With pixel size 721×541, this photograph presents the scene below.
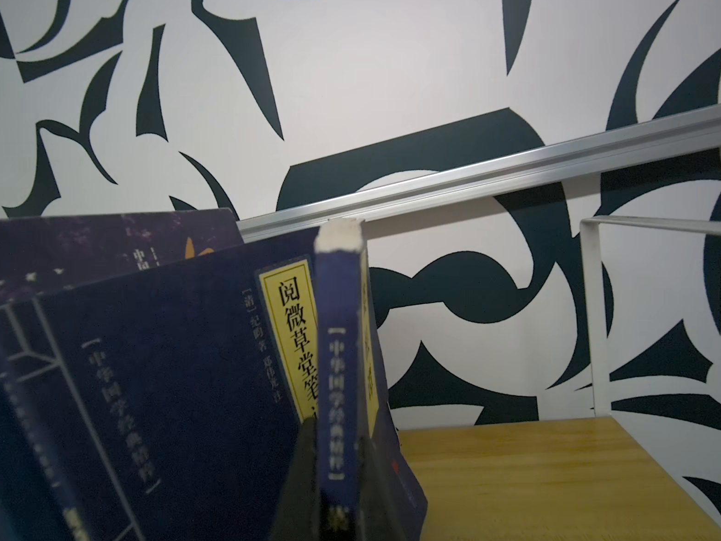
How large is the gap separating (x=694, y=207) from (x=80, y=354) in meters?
0.45

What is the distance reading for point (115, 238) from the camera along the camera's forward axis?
131 millimetres

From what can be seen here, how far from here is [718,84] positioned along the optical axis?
0.27 metres

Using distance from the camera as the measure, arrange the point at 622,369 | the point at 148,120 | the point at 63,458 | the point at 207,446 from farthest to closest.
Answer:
the point at 148,120 → the point at 622,369 → the point at 207,446 → the point at 63,458

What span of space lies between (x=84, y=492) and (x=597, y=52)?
42.0 cm

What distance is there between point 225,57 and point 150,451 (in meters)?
0.37

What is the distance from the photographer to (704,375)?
31.8 cm

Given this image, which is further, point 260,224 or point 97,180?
point 97,180

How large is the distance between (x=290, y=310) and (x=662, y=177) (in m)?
0.36

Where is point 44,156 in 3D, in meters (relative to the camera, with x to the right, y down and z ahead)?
(-0.417, -0.142, 0.399)

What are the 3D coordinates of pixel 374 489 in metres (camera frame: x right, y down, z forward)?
(0.003, 0.044, 0.067)

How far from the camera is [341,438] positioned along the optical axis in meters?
0.06

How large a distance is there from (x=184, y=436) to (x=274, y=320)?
5.3 cm

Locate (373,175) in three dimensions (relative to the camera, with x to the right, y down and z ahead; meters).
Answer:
(0.013, -0.095, 0.335)

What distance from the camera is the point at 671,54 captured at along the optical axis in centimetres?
27.3

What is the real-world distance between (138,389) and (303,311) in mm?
72

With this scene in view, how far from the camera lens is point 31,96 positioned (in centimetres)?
38.5

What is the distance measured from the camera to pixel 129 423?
0.312ft

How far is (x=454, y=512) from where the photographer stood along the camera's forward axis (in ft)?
0.65

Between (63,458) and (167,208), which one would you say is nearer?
(63,458)

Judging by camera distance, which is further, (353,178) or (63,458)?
(353,178)

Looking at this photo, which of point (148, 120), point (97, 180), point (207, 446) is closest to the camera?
point (207, 446)

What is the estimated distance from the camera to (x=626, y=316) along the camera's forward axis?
323 millimetres
